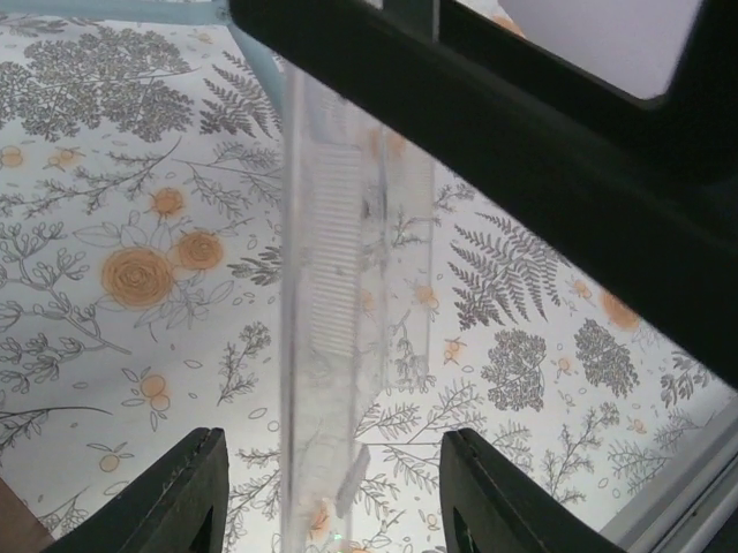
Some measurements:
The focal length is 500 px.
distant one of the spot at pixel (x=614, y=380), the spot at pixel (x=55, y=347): spot at pixel (x=614, y=380)
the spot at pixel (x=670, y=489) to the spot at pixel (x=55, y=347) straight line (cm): 42
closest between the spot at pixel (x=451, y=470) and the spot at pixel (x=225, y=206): spot at pixel (x=451, y=470)
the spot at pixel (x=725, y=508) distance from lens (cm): 39
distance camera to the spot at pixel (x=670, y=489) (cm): 38
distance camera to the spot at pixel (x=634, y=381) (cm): 41
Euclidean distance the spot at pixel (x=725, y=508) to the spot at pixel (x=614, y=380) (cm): 12
